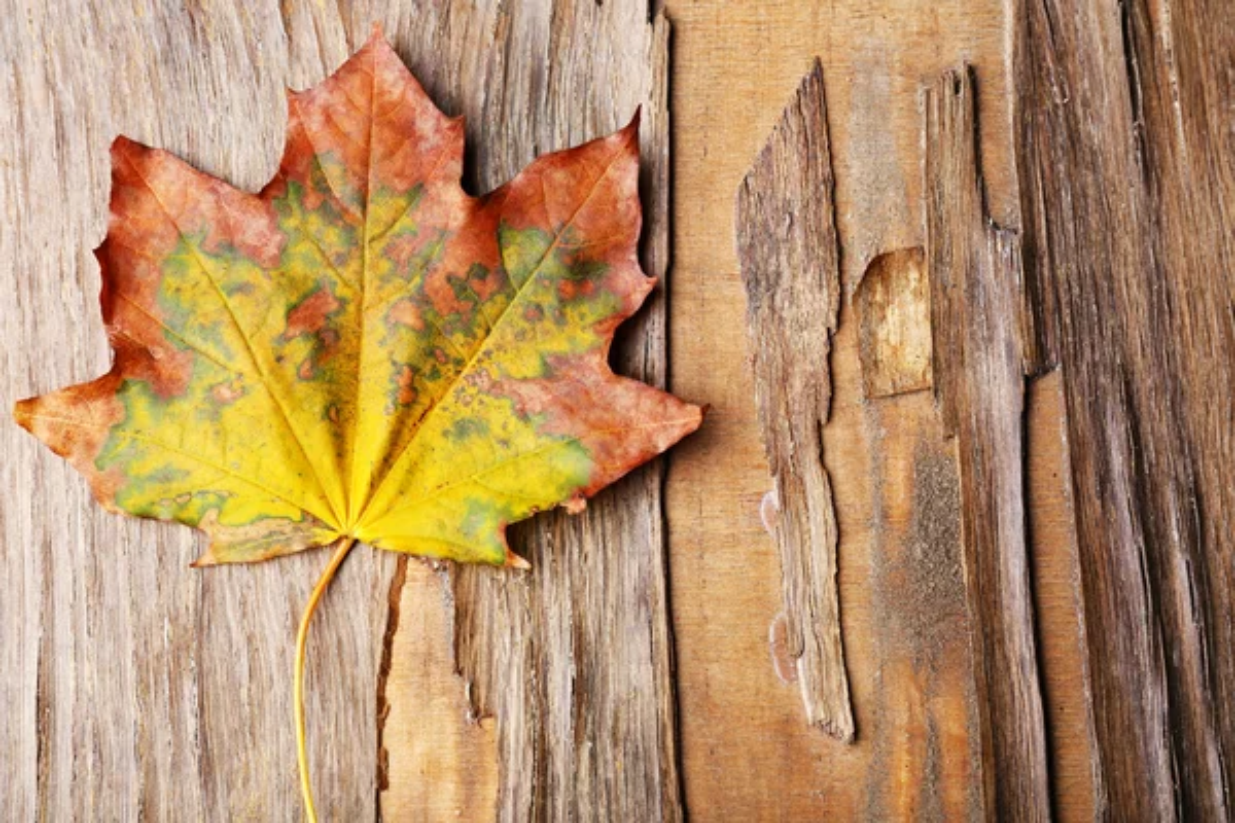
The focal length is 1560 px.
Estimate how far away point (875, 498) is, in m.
0.328
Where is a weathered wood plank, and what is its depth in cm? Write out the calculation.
Pixel: (797, 383)
Opposite edges: (816, 62), (816, 723)
Size in pixels = 723 - 62 = 661 px
True size ≈ 14.0 cm
Distance from the camera = focal length × true size / size in pixels = 1560 × 14.0 / 661 = 33.0 cm
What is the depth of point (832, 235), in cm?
33.0
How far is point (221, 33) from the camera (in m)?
0.337
